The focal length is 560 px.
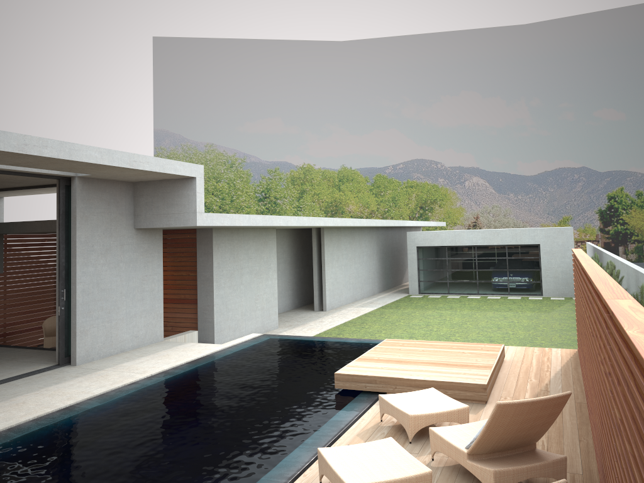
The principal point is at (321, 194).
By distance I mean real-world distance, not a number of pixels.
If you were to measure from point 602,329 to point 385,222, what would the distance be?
18370 mm

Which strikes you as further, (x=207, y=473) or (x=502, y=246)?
(x=502, y=246)

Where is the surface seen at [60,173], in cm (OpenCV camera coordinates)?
(-444, -37, 943)

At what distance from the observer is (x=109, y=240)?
1039 cm

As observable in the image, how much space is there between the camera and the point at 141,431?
623 centimetres

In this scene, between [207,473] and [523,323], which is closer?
[207,473]

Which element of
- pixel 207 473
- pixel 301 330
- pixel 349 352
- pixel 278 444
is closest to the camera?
pixel 207 473

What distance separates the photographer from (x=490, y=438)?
176 inches

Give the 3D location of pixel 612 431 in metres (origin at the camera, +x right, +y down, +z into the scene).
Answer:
(1.65, 1.35, 3.16)

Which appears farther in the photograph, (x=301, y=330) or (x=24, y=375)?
(x=301, y=330)

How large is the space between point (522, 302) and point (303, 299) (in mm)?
8316

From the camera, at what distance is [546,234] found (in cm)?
2262

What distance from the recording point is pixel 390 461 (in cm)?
452

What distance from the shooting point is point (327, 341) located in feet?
36.2

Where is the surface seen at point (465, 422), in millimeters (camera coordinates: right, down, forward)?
(1492, 2378, 5794)

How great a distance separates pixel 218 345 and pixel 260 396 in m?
3.73

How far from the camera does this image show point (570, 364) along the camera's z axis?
28.3ft

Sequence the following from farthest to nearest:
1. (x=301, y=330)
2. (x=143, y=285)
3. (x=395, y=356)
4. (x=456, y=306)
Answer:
(x=456, y=306) → (x=301, y=330) → (x=143, y=285) → (x=395, y=356)

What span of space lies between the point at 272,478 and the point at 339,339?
6.33 metres

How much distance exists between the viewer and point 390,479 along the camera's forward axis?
13.7 ft

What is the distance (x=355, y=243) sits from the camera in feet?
75.2

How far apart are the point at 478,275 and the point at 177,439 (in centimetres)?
1962

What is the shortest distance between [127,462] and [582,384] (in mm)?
5799
